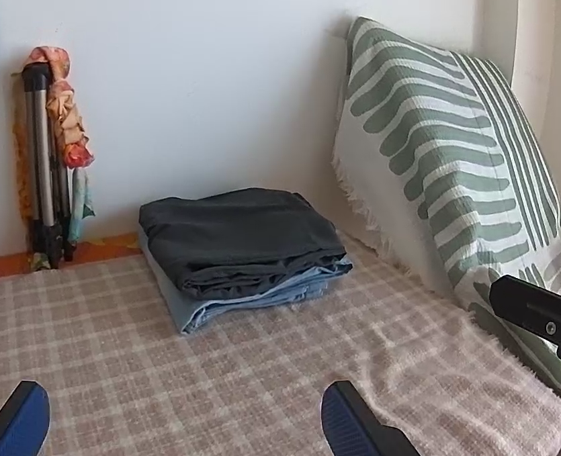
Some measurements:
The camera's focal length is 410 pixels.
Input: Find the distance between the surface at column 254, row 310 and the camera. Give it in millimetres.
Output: 528
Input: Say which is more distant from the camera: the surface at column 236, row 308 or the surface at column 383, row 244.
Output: surface at column 383, row 244
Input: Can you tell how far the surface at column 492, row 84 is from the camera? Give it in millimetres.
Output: 916
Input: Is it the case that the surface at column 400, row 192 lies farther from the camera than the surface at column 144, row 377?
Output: Yes
